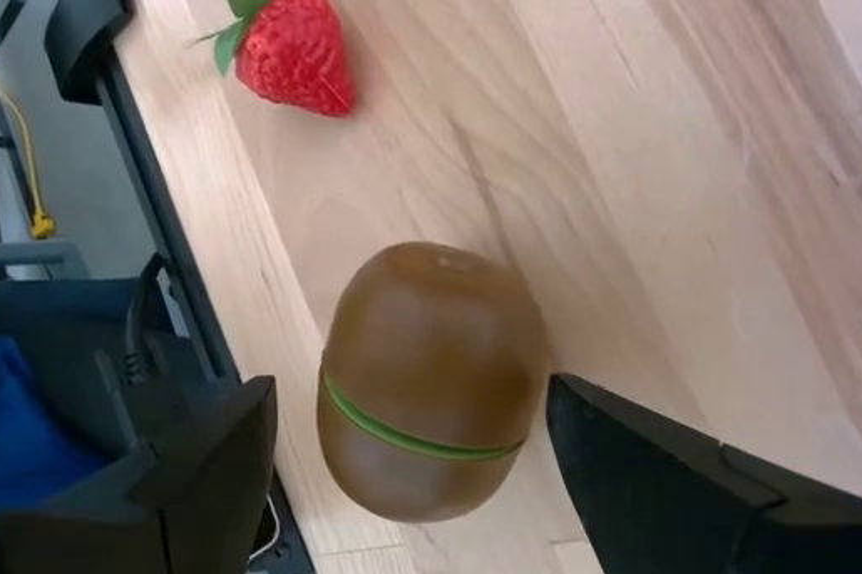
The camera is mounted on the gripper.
[request] Does moving the strawberry at (x=295, y=51) rightward, as the camera sees it, eat into the gap between it and the kiwi at (x=432, y=379)?
[reply] yes
[request] Seen from the camera, does reaching the kiwi at (x=432, y=379) from its right put the hand between the strawberry at (x=295, y=51) and the kiwi at (x=432, y=379)?
[reply] no
[request] If a horizontal line swept down the image from its top edge, which would it touch first, the kiwi at (x=432, y=379) or the strawberry at (x=295, y=51)?
[reply] the strawberry
[request] If a printer prints this photo starting from its bottom edge, which of the kiwi at (x=432, y=379) or the strawberry at (x=295, y=51) gets printed first?
[reply] the kiwi
